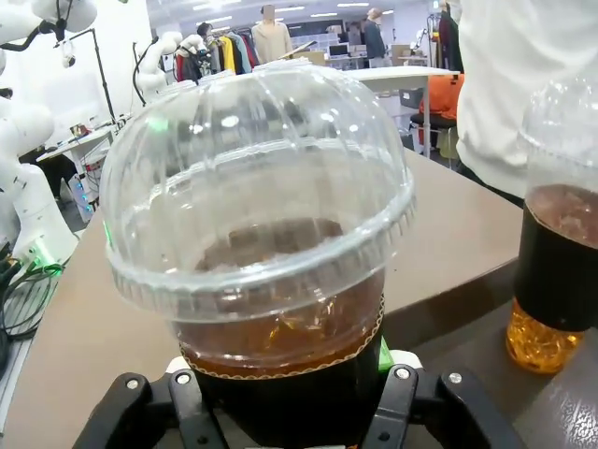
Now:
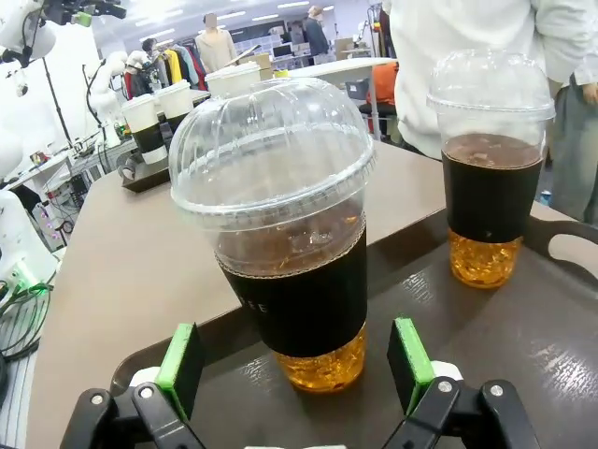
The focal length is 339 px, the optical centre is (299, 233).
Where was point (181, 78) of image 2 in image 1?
[233, 66]
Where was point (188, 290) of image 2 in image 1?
hidden
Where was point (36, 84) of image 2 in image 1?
[84, 57]
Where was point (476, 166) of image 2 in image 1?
[568, 239]
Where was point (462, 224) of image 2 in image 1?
[532, 303]
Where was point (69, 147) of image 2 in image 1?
[112, 123]
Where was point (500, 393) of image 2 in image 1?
on the gripper
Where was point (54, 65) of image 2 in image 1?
[104, 40]
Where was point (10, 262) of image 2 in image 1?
[28, 238]
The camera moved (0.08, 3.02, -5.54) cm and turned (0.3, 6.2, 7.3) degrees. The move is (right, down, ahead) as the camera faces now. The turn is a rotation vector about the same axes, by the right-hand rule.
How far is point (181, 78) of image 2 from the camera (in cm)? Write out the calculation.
Same point in image 1: (233, 66)
Lens distortion: too large to triangulate
Estimated depth ≈ 355.9 cm
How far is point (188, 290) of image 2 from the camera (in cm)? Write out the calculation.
Same point in image 1: hidden, so can't triangulate
Estimated depth ≈ 33.2 cm
